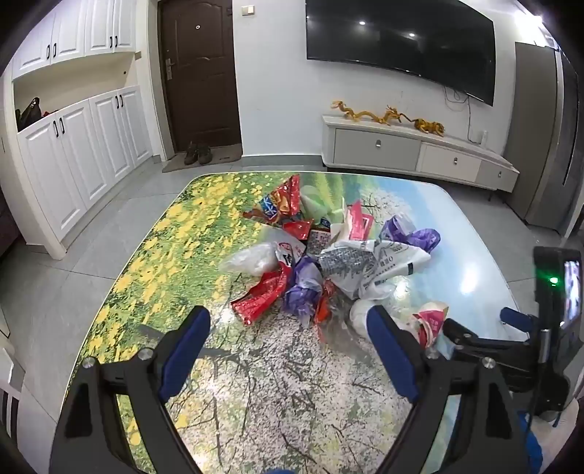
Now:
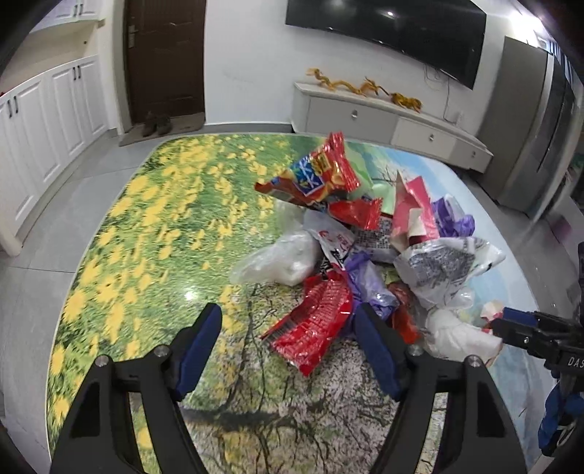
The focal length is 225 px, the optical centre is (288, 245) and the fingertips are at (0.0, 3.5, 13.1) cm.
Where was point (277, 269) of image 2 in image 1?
[248, 265]
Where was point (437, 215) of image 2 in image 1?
[387, 230]
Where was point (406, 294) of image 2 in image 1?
[332, 285]
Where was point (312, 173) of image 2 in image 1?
[271, 204]
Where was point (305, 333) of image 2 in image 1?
[254, 301]
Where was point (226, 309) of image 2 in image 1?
[217, 288]
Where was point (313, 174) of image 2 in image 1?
[272, 205]
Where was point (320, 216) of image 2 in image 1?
[283, 233]
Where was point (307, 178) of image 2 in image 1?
[268, 208]
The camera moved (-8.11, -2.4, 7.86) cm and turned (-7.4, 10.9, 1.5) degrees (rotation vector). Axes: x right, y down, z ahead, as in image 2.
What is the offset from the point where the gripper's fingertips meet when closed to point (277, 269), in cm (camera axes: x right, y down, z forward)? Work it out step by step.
Same point in image 1: (248, 265)
Lens distortion: small
Corrected for the turn = (248, 265) rotated by (7.4, -10.9, -1.5) degrees = (202, 238)
Parallax in x = 202 − 277 = -75 px
Pixels from centre = 202 − 288 = -86 px
Depth = (focal length × move right − pixels from centre × move ahead) ÷ parallax = (225 × (-8.11) − (-86) × 7.86) ÷ (-75) = (-1824.75 − (-675.96)) ÷ (-75) = -1148.79 ÷ (-75) = 15.3 cm
Right of the camera = (x − centre x) × depth ÷ focal length = (277 − 288) × 15.3 ÷ 225 = -0.7 cm
Down from the camera = (y − centre y) × depth ÷ focal length = (269 − 245) × 15.3 ÷ 225 = 1.6 cm
From the fingertips = (right, down, depth) − fingertips = (-0.7, 1.6, 15.3) − (0.0, 3.5, 13.1) = (-0.7, -1.9, 2.2) cm
If I closed now, would that point be between the fingertips? no
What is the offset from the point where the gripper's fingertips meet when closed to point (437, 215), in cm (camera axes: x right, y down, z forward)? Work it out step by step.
Same point in image 1: (387, 230)
Lens distortion: too large to triangulate
Estimated depth ≈ 19.1 cm
Right of the camera ≈ 15.1 cm
Down from the camera ≈ -3.1 cm
From the fingertips = (right, down, depth) − fingertips = (15.1, -3.1, 19.1) − (0.0, 3.5, 13.1) = (15.1, -6.6, 6.0) cm
If I closed now, would that point be between the fingertips? no
